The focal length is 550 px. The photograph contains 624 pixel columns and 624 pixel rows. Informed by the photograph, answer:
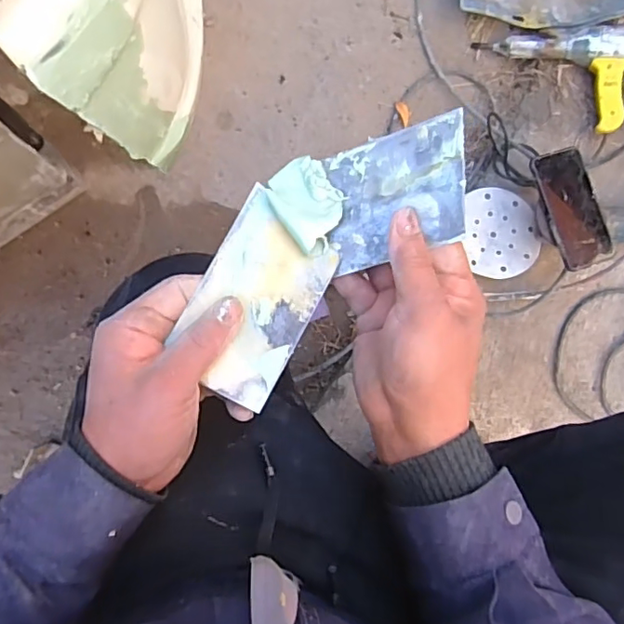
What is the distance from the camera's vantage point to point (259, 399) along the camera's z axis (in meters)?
0.35

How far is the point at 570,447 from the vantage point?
0.41m

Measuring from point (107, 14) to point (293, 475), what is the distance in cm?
32.8

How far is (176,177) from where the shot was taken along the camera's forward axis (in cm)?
84.8

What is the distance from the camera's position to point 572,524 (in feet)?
1.26

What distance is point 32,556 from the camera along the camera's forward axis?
31.5 cm

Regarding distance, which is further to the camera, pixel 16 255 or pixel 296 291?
pixel 16 255

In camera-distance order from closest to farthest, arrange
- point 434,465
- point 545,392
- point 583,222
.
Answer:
point 434,465, point 583,222, point 545,392

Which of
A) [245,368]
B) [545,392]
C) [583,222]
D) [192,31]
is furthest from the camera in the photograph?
[545,392]

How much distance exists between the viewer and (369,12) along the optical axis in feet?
2.86

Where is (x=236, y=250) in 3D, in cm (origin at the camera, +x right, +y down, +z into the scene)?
(-4.9, -4.0, 37.1)

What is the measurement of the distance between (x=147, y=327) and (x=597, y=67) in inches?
31.64

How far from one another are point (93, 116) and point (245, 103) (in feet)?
1.84

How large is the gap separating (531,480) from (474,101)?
645 mm

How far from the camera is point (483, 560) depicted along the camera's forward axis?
32.0 centimetres

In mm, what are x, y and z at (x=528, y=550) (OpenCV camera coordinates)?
(133, 146, 329)

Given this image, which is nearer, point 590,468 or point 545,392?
point 590,468

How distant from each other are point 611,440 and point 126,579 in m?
0.39

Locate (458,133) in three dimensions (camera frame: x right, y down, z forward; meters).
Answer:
(0.088, -0.106, 0.323)

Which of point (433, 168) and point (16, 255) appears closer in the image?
point (433, 168)

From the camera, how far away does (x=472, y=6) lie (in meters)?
0.83

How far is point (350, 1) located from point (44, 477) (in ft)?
2.70

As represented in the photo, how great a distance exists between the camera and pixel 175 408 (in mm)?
330
